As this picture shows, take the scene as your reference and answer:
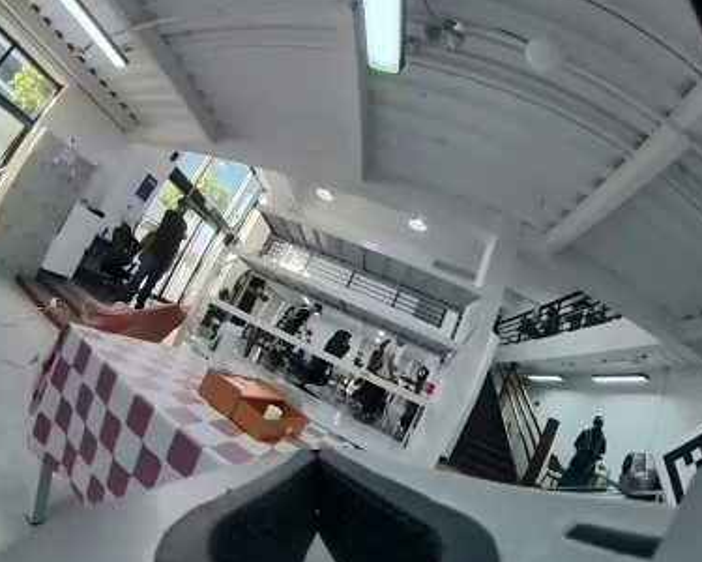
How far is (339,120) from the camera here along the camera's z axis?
2.446m

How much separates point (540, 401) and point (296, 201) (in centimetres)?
808.1

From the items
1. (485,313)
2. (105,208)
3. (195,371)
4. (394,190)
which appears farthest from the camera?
(105,208)

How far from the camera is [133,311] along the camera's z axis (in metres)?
1.618

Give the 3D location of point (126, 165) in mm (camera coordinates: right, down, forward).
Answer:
(-3544, -1987, 3618)

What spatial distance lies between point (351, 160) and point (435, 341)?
181.7cm

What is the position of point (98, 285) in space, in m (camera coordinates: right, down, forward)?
(-3.968, -0.021, 3.445)

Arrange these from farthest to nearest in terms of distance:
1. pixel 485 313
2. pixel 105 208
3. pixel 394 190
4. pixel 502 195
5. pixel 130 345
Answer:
pixel 105 208 > pixel 394 190 > pixel 502 195 > pixel 485 313 > pixel 130 345

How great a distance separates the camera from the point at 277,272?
2069 mm

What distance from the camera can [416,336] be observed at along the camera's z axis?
2144 mm

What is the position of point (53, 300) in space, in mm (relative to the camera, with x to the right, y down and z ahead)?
(-3286, 130, 2138)

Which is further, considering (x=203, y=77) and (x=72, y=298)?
(x=72, y=298)

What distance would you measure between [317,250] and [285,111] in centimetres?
141.3

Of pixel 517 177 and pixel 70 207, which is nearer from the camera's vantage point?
pixel 517 177

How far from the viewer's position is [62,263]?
272.8 cm

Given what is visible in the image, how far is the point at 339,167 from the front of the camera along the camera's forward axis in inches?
115.36

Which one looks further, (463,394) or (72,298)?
(72,298)

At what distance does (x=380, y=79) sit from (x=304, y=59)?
61.4 cm

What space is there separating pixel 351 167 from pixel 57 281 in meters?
4.088

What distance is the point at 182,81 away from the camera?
2.317 m

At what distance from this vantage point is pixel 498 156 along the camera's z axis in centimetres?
211.0

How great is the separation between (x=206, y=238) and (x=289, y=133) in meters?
4.601

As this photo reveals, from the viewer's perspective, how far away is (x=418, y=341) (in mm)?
2348
